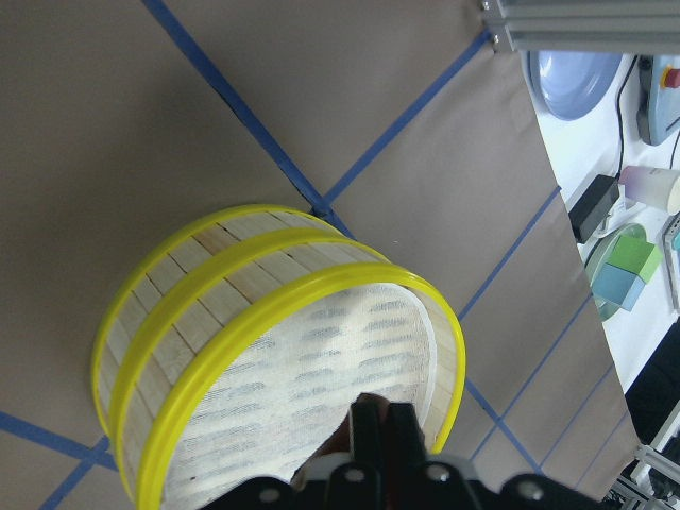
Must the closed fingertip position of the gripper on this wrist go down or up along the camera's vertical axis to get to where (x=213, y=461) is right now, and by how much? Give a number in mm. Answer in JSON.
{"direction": "down", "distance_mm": 62}

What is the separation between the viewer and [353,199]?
0.398m

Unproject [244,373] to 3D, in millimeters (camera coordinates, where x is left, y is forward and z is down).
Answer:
(56, 278, 68)

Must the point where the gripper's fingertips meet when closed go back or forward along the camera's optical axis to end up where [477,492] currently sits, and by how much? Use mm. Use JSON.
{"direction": "back", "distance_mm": 50}

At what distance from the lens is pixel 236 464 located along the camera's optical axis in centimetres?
29.8

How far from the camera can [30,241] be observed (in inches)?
10.70

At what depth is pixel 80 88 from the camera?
262mm

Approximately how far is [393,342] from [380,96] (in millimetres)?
188

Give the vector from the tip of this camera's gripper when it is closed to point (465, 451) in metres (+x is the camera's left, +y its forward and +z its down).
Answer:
(-0.152, 0.502, 0.207)

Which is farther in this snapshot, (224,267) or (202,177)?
(202,177)

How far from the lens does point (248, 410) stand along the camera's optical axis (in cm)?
28.9

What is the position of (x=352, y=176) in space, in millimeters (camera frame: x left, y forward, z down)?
(-6, 390, -61)

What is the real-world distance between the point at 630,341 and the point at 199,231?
3.450 ft

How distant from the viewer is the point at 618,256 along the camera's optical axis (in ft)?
2.751

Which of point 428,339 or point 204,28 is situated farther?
point 428,339

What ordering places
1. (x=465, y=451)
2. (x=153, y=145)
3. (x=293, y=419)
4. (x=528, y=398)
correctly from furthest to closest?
(x=528, y=398) → (x=465, y=451) → (x=293, y=419) → (x=153, y=145)

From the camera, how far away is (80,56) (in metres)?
0.257

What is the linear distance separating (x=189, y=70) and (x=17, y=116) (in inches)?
3.71

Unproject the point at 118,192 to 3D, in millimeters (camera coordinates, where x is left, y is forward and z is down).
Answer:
(134, 291, -36)

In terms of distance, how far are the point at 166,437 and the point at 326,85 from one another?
248mm

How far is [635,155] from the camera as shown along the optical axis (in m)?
0.774

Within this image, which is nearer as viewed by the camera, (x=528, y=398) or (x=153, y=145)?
(x=153, y=145)

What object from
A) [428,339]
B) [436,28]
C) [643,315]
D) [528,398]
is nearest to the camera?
[428,339]

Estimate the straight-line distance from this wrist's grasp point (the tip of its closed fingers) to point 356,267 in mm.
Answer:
114

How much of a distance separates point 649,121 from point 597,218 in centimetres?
16.3

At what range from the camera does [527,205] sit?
0.549 meters

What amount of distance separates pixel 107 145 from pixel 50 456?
207 millimetres
